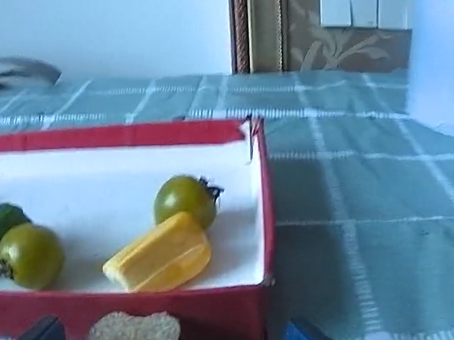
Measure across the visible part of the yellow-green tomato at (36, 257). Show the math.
Real size: about 3.5 cm
Opposite edges: (0, 240), (61, 270)
Size in the image = sqrt((61 - 0)^2 + (270 - 240)^2) = 68 px
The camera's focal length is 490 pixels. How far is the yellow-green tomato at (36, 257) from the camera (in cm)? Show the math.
Distance from the camera = focal length * real size / size in the image = 490 * 3.5 / 68 = 25.2 cm
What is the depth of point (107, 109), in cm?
52.9
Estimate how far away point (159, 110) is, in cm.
52.0
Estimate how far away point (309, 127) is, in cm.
43.5
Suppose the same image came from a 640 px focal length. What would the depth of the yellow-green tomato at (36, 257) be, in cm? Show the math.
Distance from the camera = focal length * real size / size in the image = 640 * 3.5 / 68 = 32.9 cm
